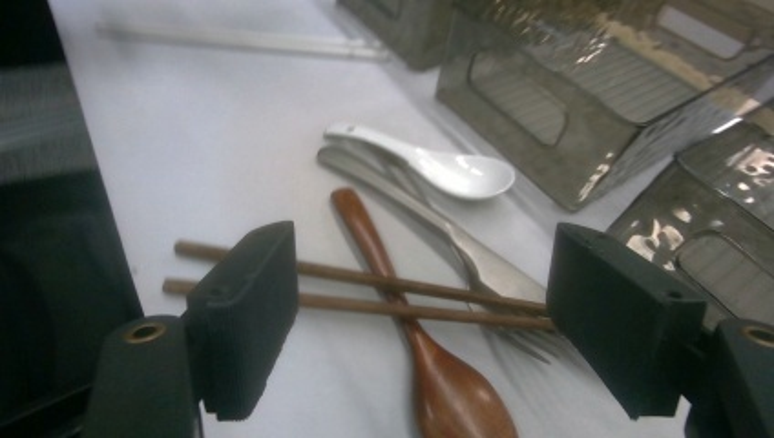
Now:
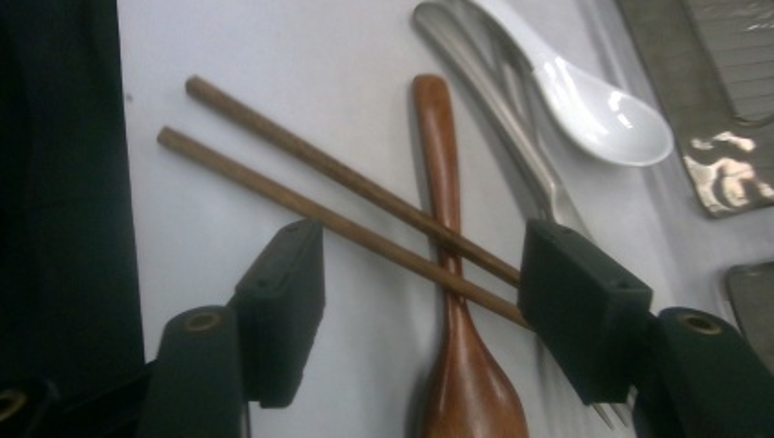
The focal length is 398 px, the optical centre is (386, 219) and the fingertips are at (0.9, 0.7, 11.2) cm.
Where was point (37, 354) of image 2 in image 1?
out of view
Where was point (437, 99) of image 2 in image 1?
[351, 201]
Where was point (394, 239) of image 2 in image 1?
[348, 296]
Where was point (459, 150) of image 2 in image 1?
[377, 227]
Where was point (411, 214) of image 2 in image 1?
[356, 276]
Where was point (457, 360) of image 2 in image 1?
[425, 364]
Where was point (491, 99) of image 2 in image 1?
[389, 190]
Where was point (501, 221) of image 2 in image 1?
[425, 263]
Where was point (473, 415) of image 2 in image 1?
[450, 395]
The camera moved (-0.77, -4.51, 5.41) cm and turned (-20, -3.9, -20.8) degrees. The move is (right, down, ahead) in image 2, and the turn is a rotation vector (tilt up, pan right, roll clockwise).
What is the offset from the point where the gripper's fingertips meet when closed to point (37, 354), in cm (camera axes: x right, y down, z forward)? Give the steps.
Same point in image 1: out of view, so can't triangulate
Depth ≈ 13.3 cm
Right of the camera ≈ -11.8 cm
Down from the camera ≈ 4.6 cm
From the fingertips = (right, down, depth) − fingertips = (-11.8, 4.6, 13.3) − (0.9, 0.7, 11.2) = (-12.7, 3.9, 2.1) cm
Between the fingers? no
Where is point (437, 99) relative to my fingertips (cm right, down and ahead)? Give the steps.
Same point in image 1: (351, 201)
Lens distortion: small
Without the rotation = (351, 201) rotated by (20, 3.9, 20.8) degrees = (412, 49)
Shift in y = 49 − 99 = -50 px
Pixels from centre = 49 − 219 = -170 px
Depth = (focal length × move down − pixels from centre × move ahead) / shift = (398 × (-4.51) − (-170) × 5.41) / (-50) = (-1794.98 − (-919.7)) / (-50) = -875.28 / (-50) = 17.5 cm
Right of the camera = (x − centre x) × depth / focal length = (437 − 386) × 17.5 / 398 = 2.2 cm
Down from the camera = (y − centre y) × depth / focal length = (99 − 219) × 17.5 / 398 = -5.3 cm
From the fingertips = (right, down, depth) − fingertips = (2.2, -5.3, 17.5) − (0.9, 0.7, 11.2) = (1.3, -6.0, 6.3) cm
Between the fingers? no
